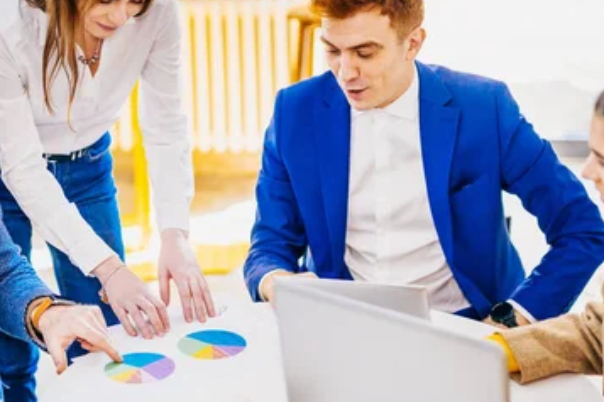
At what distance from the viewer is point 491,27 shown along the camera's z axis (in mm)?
5797

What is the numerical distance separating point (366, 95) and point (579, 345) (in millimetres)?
633

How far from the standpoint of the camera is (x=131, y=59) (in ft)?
8.93

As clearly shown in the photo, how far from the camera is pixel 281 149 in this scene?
249 cm

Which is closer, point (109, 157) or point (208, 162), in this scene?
point (109, 157)

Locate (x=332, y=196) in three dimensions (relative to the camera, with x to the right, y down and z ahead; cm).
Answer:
(5, -1, 244)

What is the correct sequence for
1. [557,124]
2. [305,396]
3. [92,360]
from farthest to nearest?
1. [557,124]
2. [92,360]
3. [305,396]

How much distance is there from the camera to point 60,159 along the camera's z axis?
269cm

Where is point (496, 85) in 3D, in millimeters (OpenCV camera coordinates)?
(343, -204, 2448)

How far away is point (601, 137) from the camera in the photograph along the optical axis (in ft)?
5.81

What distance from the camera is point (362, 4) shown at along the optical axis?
2291 mm

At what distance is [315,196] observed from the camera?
2.45 m

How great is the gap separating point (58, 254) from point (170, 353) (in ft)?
2.29

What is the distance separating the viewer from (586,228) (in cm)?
243

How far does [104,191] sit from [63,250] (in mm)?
283

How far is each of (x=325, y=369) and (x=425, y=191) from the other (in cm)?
81

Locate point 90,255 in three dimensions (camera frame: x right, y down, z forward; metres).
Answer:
(-0.38, 0.10, 2.43)

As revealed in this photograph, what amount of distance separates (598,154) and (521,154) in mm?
639

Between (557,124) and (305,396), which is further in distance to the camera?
(557,124)

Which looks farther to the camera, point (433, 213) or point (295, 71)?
point (295, 71)

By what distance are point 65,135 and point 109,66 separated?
161 millimetres

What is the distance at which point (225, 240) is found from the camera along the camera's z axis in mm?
4765

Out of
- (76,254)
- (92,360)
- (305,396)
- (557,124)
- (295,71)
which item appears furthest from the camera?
(557,124)
